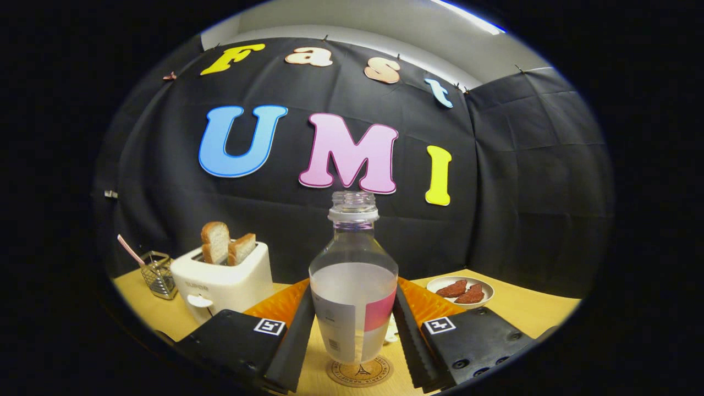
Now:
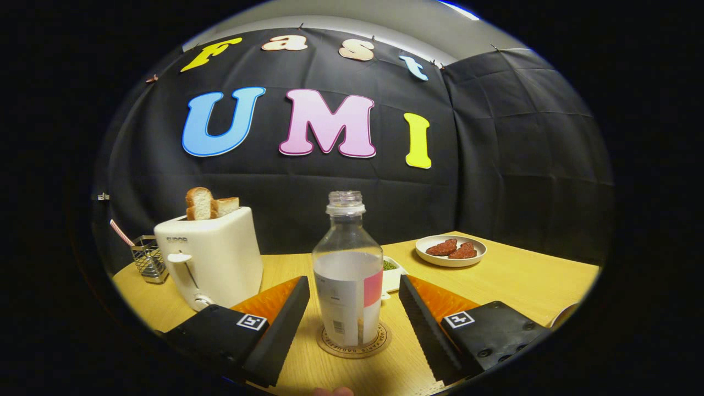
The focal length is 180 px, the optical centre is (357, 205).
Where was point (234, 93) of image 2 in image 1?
[255, 110]
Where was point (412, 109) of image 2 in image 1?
[436, 140]
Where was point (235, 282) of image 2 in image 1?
hidden
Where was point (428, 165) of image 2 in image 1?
[446, 202]
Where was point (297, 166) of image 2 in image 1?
[316, 198]
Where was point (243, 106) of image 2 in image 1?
[264, 127]
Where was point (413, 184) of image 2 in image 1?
[430, 221]
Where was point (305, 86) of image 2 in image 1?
[329, 109]
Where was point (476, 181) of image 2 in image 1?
[491, 217]
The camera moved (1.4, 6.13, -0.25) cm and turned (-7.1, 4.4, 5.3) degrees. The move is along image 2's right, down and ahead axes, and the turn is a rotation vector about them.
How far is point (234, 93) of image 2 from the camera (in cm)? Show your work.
Match in image 1: (255, 110)
Lens distortion: too large to triangulate
Depth ≈ 38.5 cm
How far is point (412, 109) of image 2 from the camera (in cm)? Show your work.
Match in image 1: (436, 140)
Lens distortion: too large to triangulate
Depth ≈ 72.4 cm
